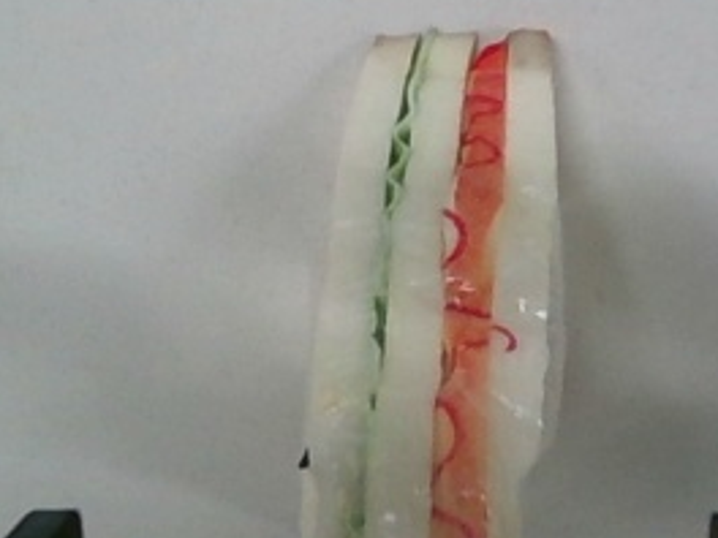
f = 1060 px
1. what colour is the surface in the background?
light grey
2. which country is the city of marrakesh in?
marrakesh is in morocco.
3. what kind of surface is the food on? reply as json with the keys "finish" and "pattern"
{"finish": "smooth", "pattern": "plain"}
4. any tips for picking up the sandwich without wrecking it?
grip it gently across its sides with light force so the soft bread doesn't get squashed.
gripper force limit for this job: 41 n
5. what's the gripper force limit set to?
41 n
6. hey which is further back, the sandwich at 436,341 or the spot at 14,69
The spot at 14,69
